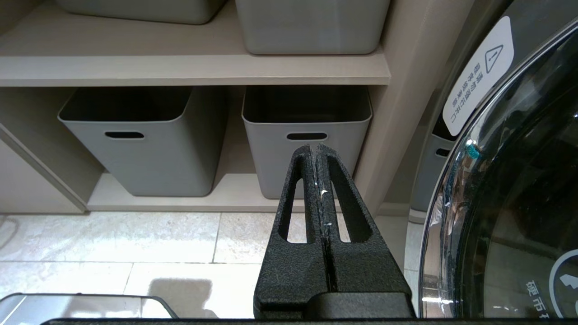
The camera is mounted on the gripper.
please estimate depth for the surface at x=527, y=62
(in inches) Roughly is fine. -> 7 inches
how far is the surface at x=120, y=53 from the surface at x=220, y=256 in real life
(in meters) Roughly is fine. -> 0.51 meters
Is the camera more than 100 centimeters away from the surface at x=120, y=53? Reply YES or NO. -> NO
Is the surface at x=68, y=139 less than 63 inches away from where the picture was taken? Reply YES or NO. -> YES
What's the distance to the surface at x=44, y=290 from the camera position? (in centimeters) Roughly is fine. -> 71 centimeters
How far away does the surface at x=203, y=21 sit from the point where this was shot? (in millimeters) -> 578 millimeters
